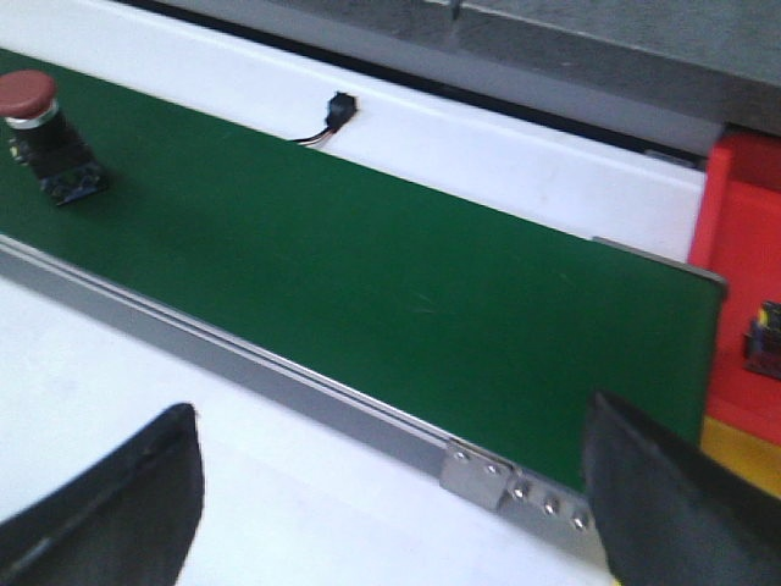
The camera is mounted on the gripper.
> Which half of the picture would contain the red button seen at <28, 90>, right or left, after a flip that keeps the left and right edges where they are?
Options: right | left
left
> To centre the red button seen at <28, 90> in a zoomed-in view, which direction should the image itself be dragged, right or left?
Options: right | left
right
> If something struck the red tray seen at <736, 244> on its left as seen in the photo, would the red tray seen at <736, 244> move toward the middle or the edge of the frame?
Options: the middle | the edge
the edge
